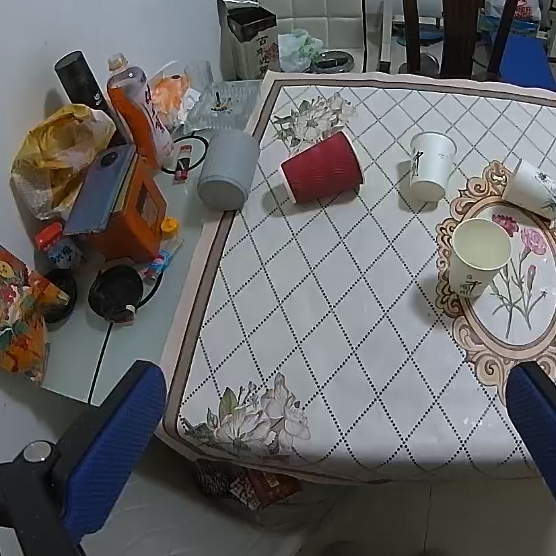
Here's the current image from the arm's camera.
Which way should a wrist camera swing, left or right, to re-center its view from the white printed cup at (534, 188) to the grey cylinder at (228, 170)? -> Left
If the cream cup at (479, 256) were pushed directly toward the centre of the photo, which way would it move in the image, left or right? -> Left
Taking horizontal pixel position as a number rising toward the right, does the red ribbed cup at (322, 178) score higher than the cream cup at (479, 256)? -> No
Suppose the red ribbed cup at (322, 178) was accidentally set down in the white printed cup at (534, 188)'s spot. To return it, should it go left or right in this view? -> Left
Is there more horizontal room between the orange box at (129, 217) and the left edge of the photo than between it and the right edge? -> No
